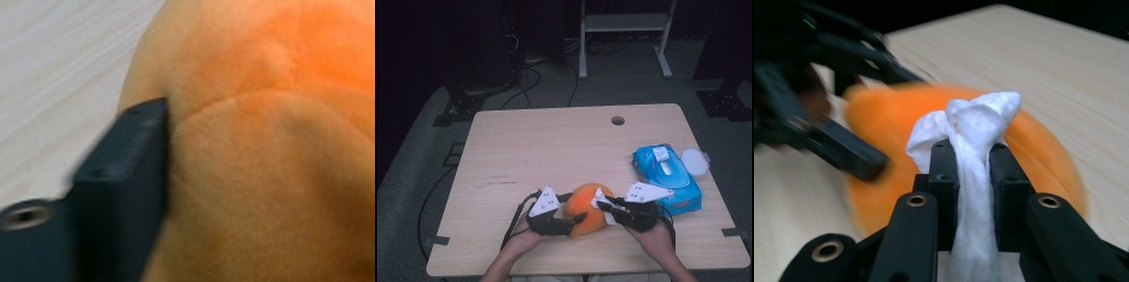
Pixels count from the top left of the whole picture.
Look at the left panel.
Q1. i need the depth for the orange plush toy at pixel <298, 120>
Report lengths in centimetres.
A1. 7.3 cm

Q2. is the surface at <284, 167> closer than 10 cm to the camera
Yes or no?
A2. yes

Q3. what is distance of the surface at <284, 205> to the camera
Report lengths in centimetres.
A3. 7.5 cm

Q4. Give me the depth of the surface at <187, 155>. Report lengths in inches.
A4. 3.3 in

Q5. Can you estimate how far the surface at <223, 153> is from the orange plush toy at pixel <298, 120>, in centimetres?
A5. 1.5 cm

